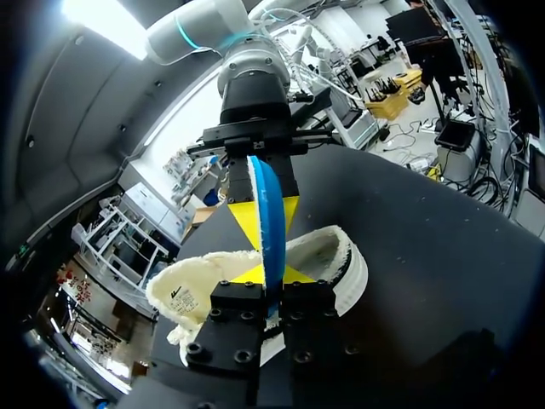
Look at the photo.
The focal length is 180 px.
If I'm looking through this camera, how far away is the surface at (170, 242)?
3.424 m

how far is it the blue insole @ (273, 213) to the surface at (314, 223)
0.190 m

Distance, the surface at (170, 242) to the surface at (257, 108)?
4.109 m

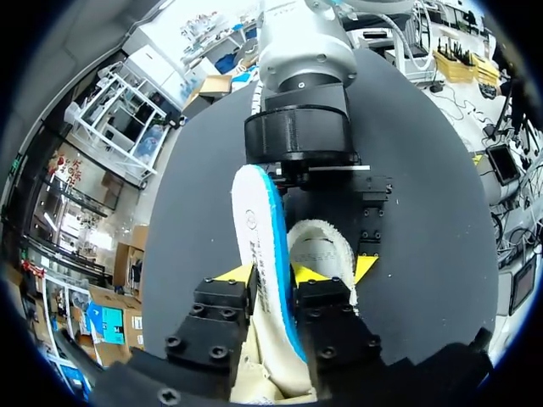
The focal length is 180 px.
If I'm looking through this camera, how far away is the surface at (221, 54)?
3.006 m

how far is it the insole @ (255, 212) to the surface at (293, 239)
0.087 m

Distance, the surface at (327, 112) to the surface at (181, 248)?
0.332 m

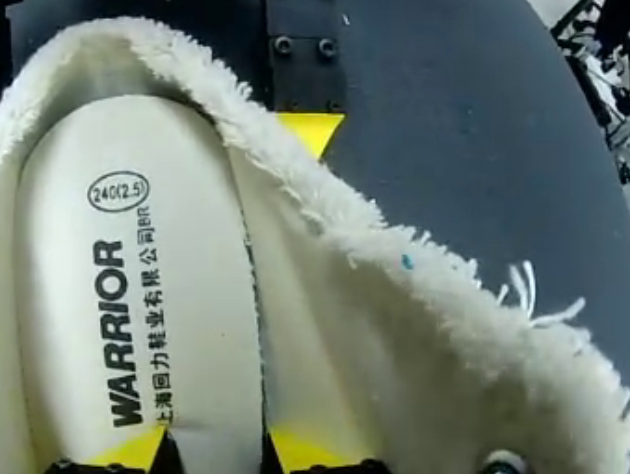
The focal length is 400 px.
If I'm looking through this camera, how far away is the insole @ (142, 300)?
0.093 m

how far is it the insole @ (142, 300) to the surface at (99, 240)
0.020 m

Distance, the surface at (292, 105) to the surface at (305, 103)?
0.004 m

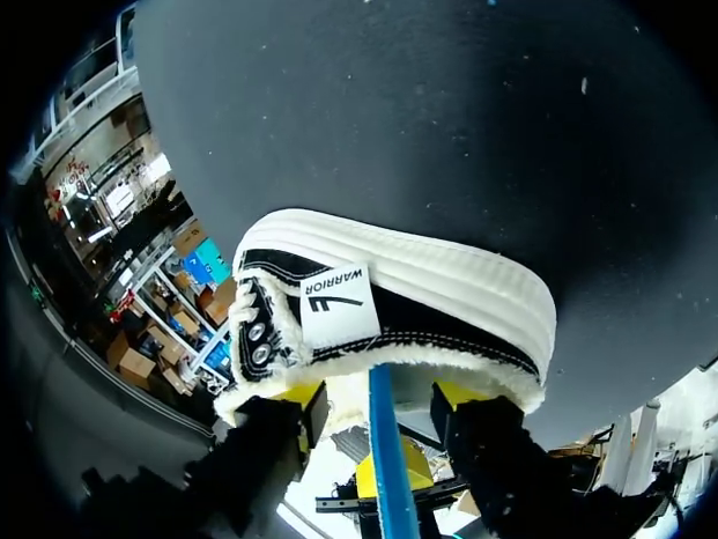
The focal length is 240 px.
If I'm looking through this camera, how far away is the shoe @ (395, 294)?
0.094 m

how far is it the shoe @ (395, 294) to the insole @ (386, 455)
0.060 m

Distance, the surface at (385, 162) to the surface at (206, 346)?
3.099 m

